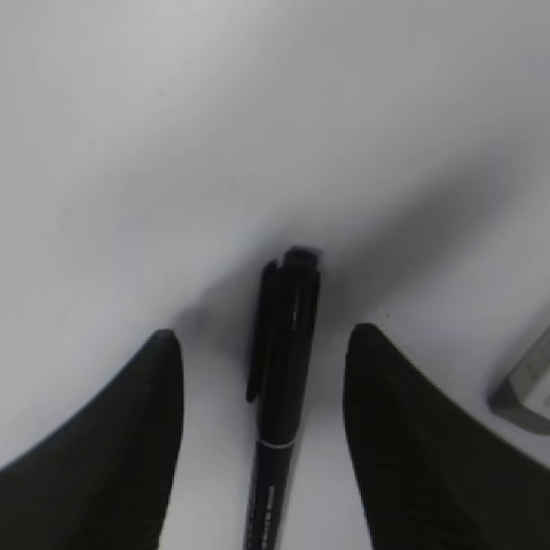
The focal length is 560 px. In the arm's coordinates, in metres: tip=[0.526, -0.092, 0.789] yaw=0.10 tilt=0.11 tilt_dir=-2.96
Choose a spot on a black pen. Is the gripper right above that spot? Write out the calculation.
Black pen: at (284, 378)
Where the gripper would land: (267, 355)
Offset right in the picture: about 0.004 m
Offset up in the picture: about -0.006 m
Picture right, in the arm's axes = (cos(yaw), sin(yaw)) = (cos(0.10), sin(0.10)) = (0.995, 0.100)
Picture up, in the arm's axes = (-sin(yaw), cos(yaw)) = (-0.100, 0.995)
Move = offset right * picture right + offset up * picture up = 0.004 * (0.995, 0.100) + (-0.006) * (-0.100, 0.995) = (0.005, -0.006) m
Goal = tip + move = (0.526, -0.092) + (0.005, -0.006) = (0.531, -0.098) m
Length of the move = sqrt(0.005^2 + (-0.006)^2) = 0.008 m
Lined up (within 0.02 m)? 0.008 < 0.02, so yes
